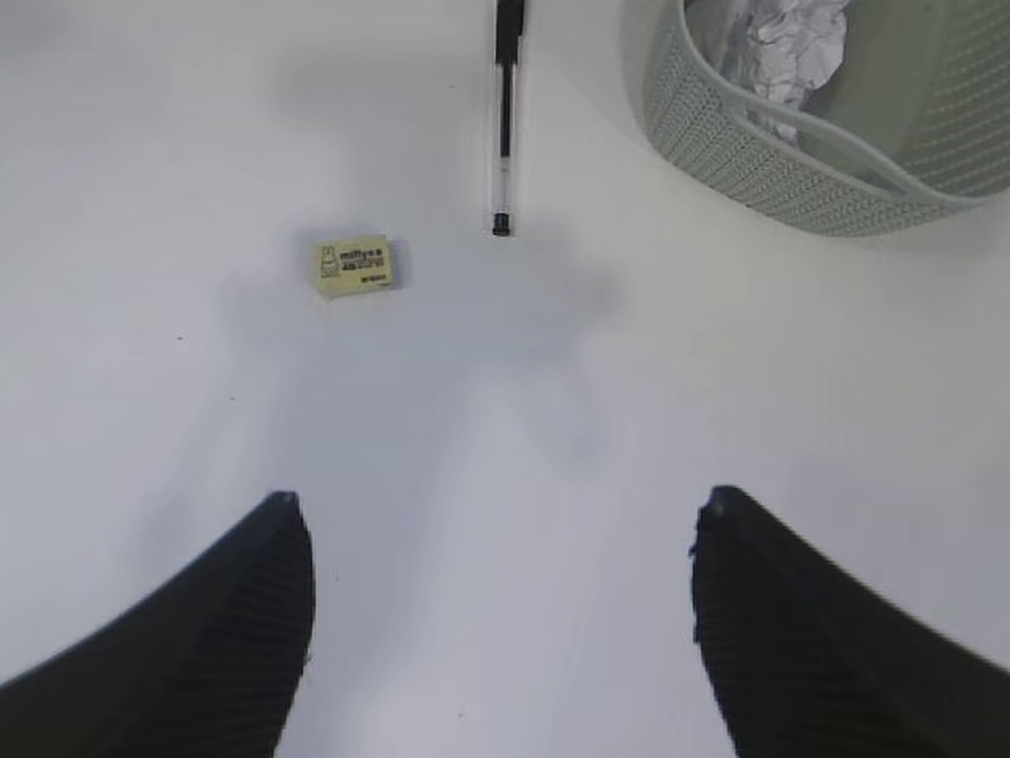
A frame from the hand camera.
At what distance from the camera does the eraser appear in meters? Answer: Around 0.329 metres.
The eraser width in meters? Answer: Around 0.032 metres.
Depth reading at the green basket in meters? Answer: Around 0.298 metres.
